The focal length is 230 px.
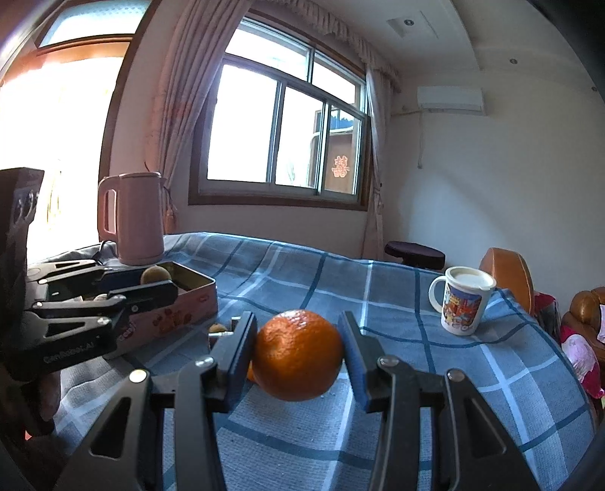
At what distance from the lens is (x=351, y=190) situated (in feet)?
7.780

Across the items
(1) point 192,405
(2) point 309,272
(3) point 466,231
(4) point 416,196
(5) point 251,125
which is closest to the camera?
(1) point 192,405

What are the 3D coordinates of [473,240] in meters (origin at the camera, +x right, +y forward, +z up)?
(1.788, 1.815, 0.179)

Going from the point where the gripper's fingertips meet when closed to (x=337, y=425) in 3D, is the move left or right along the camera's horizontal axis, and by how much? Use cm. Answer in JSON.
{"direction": "right", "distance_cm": 3.5}

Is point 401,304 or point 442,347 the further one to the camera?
point 401,304

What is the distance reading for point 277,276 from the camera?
472 mm

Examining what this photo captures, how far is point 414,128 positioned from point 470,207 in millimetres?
1091

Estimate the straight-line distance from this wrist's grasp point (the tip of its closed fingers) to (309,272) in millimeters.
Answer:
350

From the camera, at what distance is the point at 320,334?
9.7 centimetres

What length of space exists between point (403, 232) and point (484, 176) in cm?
116.5

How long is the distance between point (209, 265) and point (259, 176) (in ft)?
4.152

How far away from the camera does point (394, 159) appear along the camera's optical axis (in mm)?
2363

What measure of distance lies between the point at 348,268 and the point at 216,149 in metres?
1.272

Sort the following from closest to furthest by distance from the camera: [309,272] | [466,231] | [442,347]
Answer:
[442,347] < [309,272] < [466,231]

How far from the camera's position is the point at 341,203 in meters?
2.119

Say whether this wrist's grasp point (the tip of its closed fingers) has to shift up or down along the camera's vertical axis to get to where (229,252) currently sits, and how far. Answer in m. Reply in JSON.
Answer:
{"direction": "up", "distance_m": 0.050}

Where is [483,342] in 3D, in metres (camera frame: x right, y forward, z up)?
(0.297, 0.258, -0.133)

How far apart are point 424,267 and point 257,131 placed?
177.9 centimetres

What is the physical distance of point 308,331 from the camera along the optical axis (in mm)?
98

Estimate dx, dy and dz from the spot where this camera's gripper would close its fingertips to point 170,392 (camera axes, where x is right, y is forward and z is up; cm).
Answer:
(-4.5, -6.6, -1.1)

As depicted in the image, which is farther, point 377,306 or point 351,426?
point 377,306

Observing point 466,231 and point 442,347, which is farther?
point 466,231

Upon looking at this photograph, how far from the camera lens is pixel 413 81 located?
1887mm

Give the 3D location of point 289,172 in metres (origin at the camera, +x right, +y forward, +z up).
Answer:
(-0.045, 1.779, 0.699)

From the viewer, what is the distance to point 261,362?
95 millimetres

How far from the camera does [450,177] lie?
6.247 feet

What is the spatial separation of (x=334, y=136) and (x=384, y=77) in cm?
108.3
